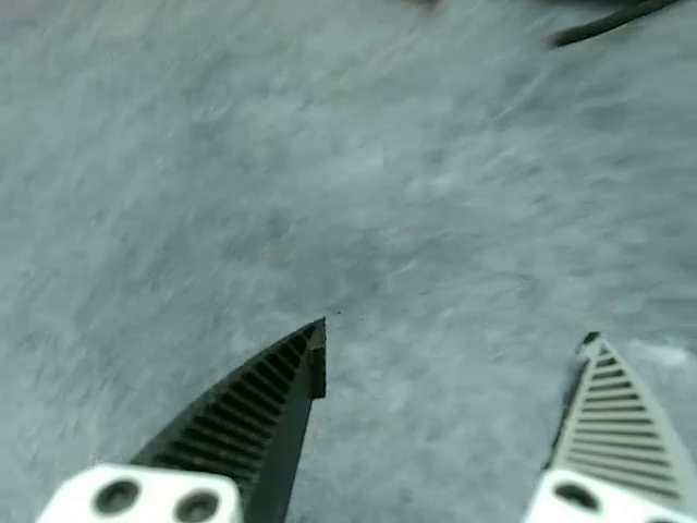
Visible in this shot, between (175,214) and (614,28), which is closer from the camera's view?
(614,28)

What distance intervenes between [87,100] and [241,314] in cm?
14.2

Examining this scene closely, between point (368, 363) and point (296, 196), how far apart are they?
0.248 feet

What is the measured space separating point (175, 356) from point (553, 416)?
0.15 m

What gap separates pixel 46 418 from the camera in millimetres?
222

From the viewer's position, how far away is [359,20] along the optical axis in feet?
0.71

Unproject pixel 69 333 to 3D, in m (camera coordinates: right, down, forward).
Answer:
(-0.128, 0.033, 0.228)

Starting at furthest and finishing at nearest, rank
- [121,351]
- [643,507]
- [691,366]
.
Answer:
1. [121,351]
2. [691,366]
3. [643,507]

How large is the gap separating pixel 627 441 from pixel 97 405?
0.21m

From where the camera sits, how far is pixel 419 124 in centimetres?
19.9

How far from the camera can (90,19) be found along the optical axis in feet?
0.85

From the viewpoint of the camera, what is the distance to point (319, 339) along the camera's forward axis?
123 millimetres

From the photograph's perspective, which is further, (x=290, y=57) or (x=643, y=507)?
(x=290, y=57)

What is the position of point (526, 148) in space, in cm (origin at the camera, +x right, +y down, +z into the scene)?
(6.7, -4.2, 18.5)

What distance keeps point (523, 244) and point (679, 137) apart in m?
0.06

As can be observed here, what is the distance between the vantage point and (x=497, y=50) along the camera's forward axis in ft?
0.64

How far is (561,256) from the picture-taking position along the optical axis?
17.4cm

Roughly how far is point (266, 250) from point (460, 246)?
3.15 inches

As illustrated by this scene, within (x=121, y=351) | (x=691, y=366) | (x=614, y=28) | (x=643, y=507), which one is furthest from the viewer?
(x=121, y=351)

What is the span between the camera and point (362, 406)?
18.4cm

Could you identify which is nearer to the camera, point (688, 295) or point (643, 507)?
point (643, 507)

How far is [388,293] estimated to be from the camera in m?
0.19

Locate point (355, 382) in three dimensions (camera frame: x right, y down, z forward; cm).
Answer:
(0.3, 4.6, 18.6)
